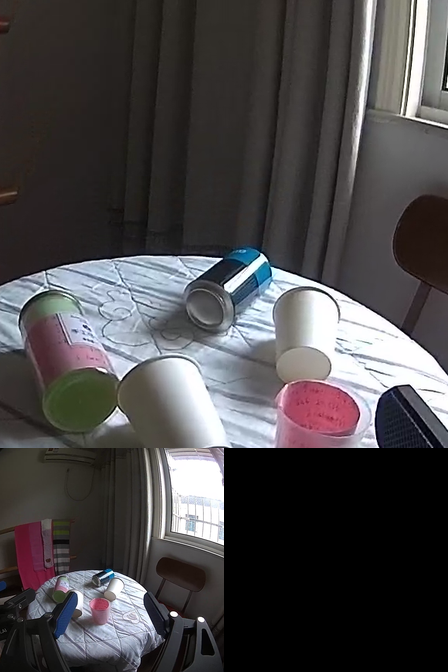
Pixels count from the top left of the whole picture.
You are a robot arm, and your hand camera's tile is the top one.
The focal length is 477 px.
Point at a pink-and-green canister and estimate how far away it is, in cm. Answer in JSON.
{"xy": [69, 370], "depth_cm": 34.5}
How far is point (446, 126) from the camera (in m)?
0.868
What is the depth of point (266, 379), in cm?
44.7
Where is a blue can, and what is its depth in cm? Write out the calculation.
Position in the image: (227, 286)
Edges: (210, 267), (243, 308)
Size in pixels = √((243 − 210)² + (308 − 267)²) = 53 px
Real size ≈ 5.8 cm
Distance = focal length × real size ÷ size in pixels = 477 × 5.8 ÷ 53 = 52.2 cm
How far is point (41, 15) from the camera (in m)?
1.383
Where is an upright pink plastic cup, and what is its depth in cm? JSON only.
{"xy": [316, 447], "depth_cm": 29.1}
